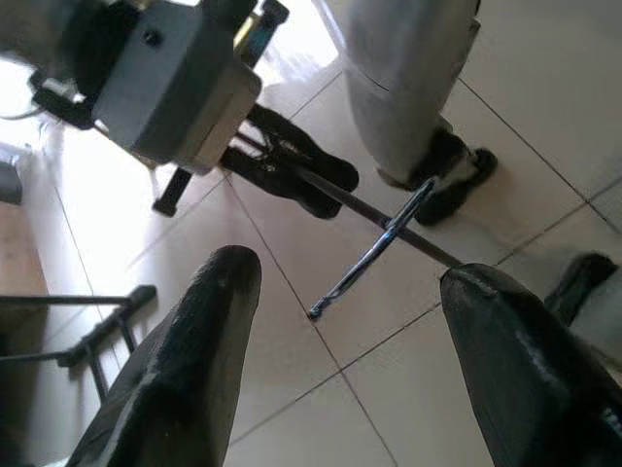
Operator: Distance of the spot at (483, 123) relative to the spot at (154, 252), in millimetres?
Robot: 873 mm
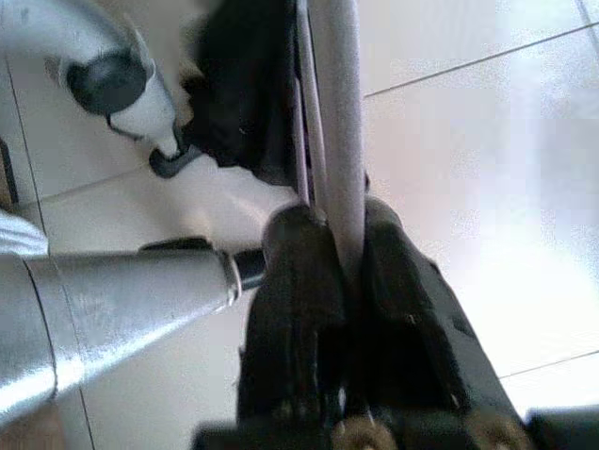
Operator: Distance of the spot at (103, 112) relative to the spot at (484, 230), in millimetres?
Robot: 609 mm
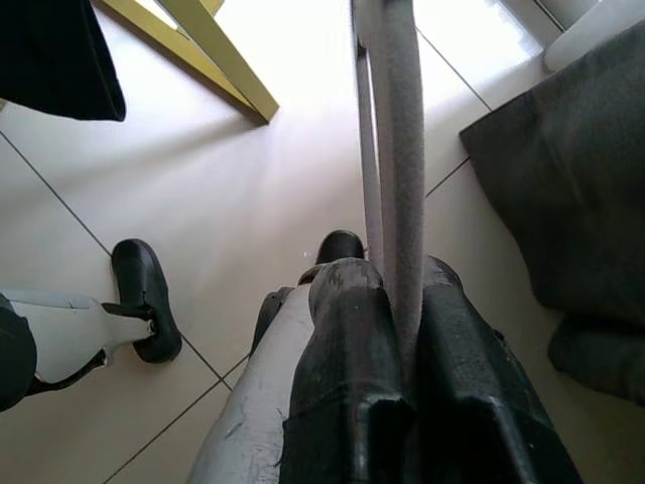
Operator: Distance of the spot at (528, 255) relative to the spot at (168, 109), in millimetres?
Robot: 578 mm
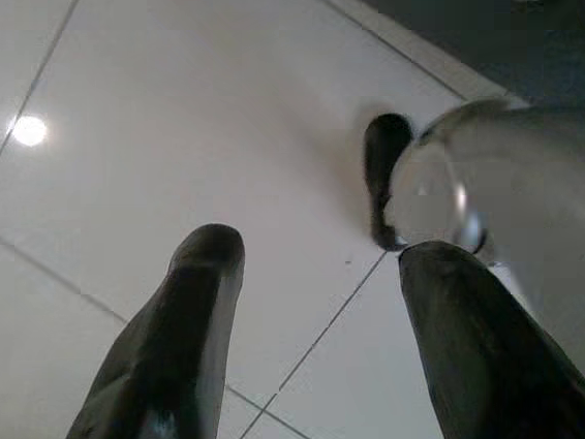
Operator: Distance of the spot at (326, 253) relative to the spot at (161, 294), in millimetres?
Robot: 583 mm
